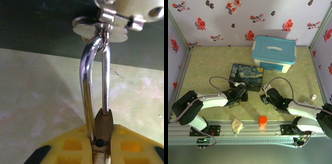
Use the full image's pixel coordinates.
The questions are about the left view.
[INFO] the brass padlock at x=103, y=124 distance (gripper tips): 14 millimeters
